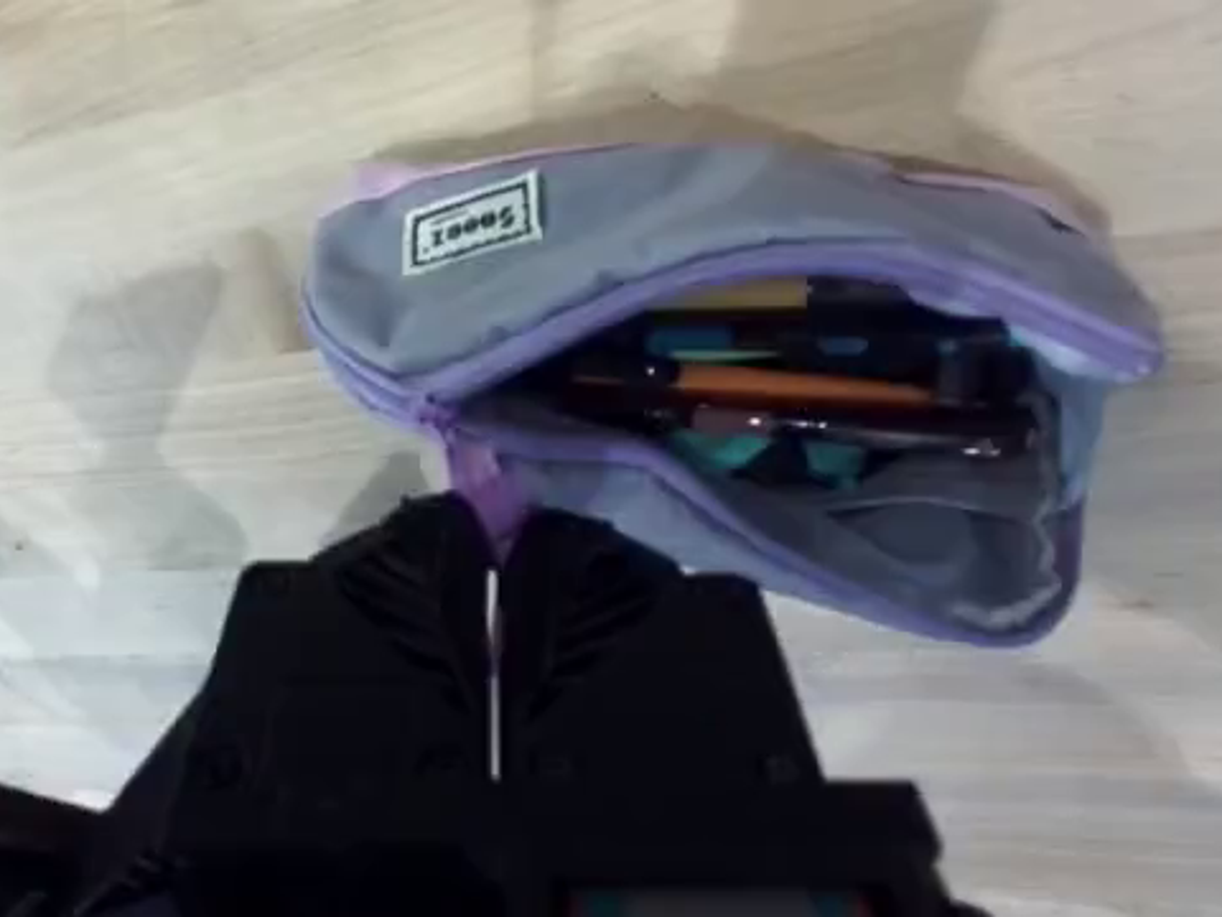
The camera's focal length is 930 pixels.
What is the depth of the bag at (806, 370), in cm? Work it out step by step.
Actual size ≈ 20.5 cm
Endpoints: (313, 256), (1095, 438)
Size in pixels = √((1095 − 313)² + (438 − 256)²) = 803 px
Distance from the camera = focal length × actual size ÷ size in pixels = 930 × 20.5 ÷ 803 = 23.7 cm
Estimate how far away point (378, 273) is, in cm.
24.7
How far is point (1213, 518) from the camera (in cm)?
27.6
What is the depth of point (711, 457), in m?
0.233
